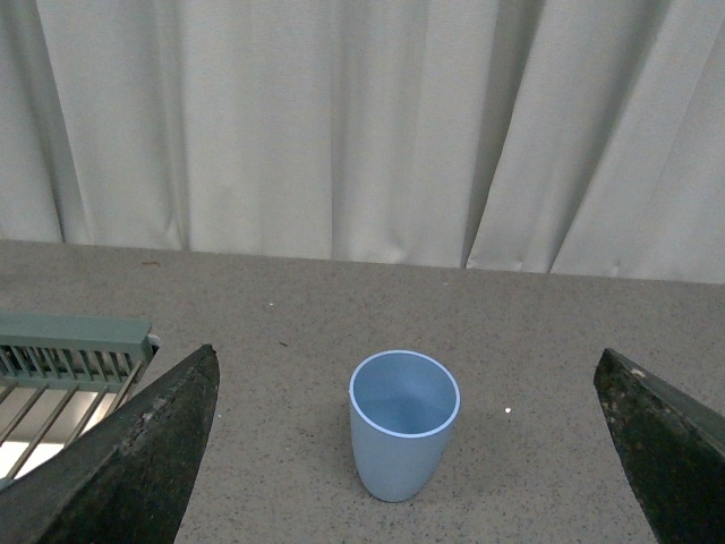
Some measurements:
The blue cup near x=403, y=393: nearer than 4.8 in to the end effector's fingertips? no
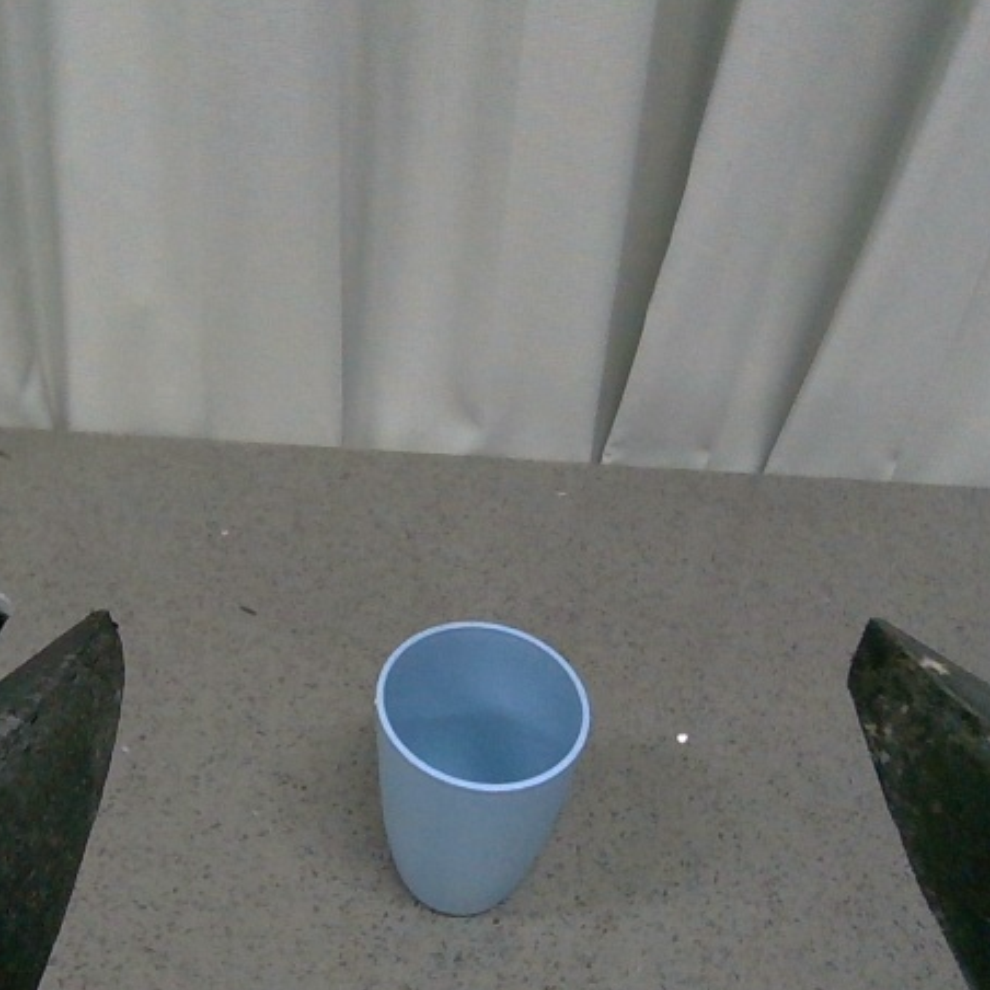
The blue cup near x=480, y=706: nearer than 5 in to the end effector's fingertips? no
